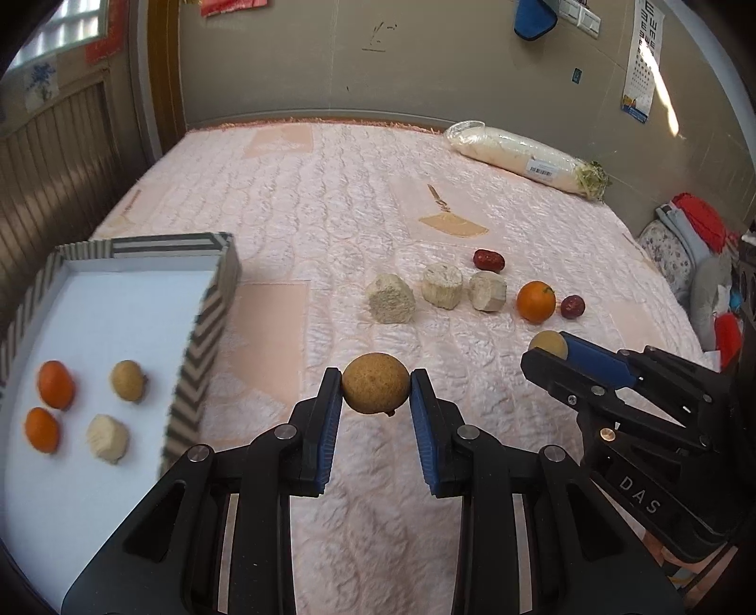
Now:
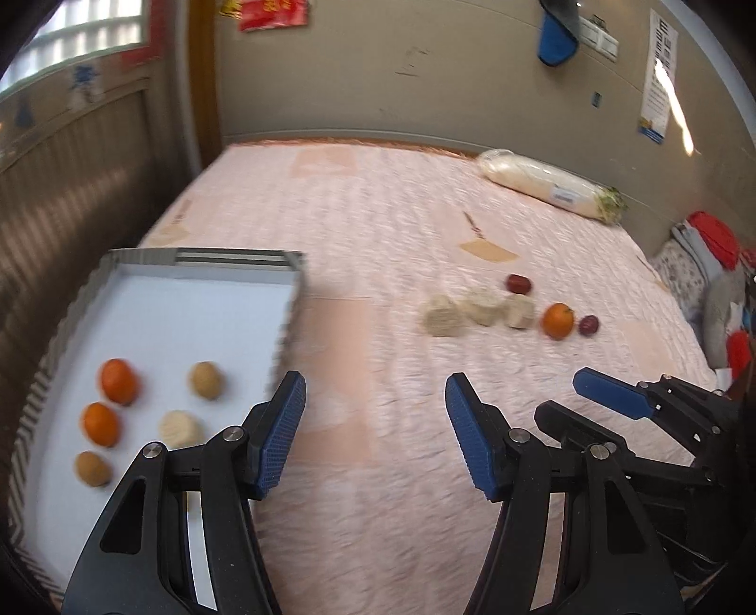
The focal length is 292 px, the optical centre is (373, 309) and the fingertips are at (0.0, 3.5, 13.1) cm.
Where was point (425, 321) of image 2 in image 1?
[371, 306]
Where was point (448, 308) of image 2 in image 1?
[397, 288]
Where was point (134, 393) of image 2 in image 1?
[70, 397]
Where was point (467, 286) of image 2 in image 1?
[425, 264]
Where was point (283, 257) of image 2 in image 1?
[211, 239]
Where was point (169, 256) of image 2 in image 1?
[107, 248]
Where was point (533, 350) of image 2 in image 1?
[506, 337]
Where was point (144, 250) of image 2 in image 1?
[85, 243]
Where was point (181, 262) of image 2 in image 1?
[117, 254]
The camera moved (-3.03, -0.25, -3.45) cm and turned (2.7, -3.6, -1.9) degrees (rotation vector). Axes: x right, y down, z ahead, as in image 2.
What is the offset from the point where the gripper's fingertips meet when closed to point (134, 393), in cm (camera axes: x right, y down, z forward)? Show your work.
Match in image 1: (70, 397)
Lens distortion: too large to triangulate
Estimated depth ≈ 15.1 cm
Right of the camera ≈ -17.3 cm
Down from the camera ≈ 6.1 cm
From the fingertips = (right, down, depth) - fingertips = (-17.3, 6.1, 15.1) - (0.0, 3.5, 13.1) = (-17.3, 2.6, 2.0) cm
Would closing now pinch that exact spot? no
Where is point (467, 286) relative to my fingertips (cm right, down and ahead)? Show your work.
Match in image 1: (425, 264)
Lens distortion: too large to triangulate
Estimated depth ≈ 26.9 cm
Right of the camera ≈ 8.9 cm
Down from the camera ≈ -2.2 cm
From the fingertips = (right, down, depth) - fingertips = (8.9, -2.2, 26.9) - (0.0, 3.5, 13.1) = (8.9, -5.7, 13.8) cm
Would closing now pinch that exact spot? no
